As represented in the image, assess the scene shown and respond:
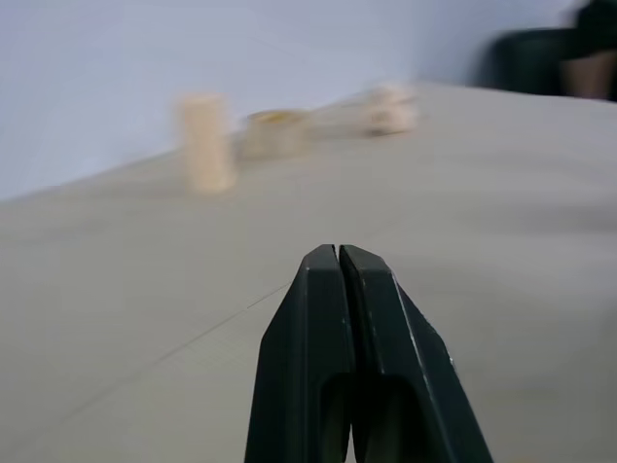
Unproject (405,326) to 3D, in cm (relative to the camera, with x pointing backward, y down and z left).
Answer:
(-6.5, 1.6, -1.6)

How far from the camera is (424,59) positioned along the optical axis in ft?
2.751

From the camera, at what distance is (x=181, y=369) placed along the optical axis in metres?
0.230

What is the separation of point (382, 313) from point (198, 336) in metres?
0.213

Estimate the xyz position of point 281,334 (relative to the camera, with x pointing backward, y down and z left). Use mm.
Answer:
(-65, 17, 4)

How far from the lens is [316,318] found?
0.211ft

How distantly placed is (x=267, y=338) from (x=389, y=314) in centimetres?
2.1

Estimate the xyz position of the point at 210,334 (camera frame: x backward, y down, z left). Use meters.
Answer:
(-0.255, 0.068, 0.065)

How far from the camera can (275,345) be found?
0.207 ft

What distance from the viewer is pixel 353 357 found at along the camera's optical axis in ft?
0.194

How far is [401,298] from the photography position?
0.070m

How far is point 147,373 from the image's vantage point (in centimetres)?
22.9

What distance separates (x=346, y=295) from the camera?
75mm

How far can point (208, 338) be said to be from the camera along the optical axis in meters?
0.251
